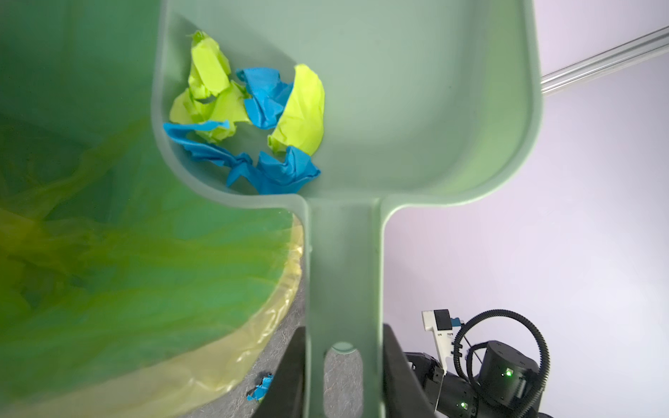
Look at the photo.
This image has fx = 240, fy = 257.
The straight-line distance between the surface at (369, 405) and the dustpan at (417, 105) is 10.9 cm.
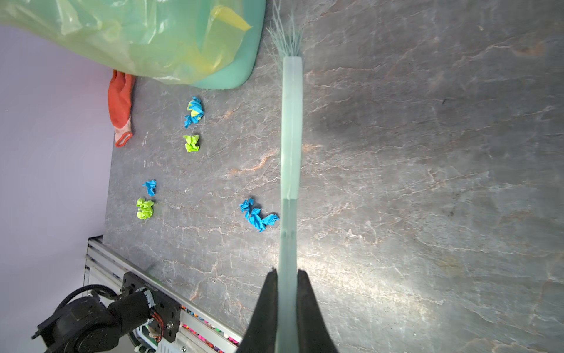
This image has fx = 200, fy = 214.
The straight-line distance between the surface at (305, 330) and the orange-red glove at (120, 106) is 64.4 cm.
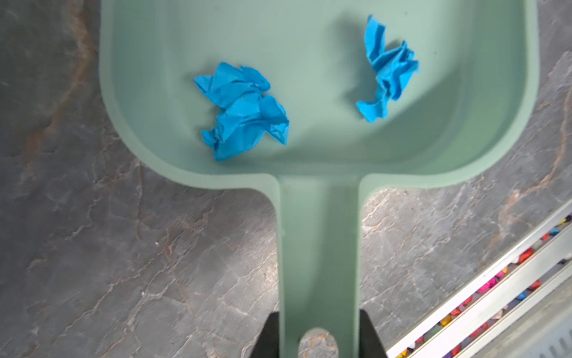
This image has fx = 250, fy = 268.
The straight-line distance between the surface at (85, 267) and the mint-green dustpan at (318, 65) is 17.9 cm.
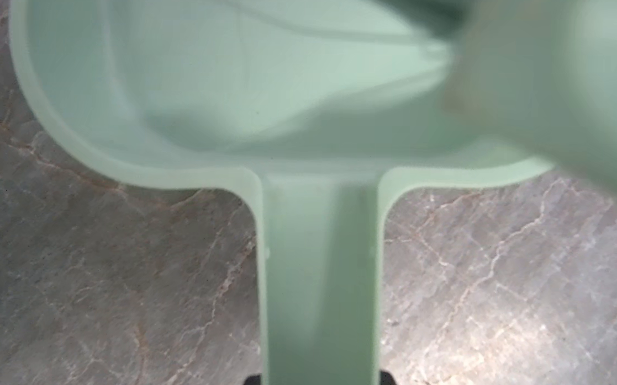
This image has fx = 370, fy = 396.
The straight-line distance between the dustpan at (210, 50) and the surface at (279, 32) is 2.5 cm.
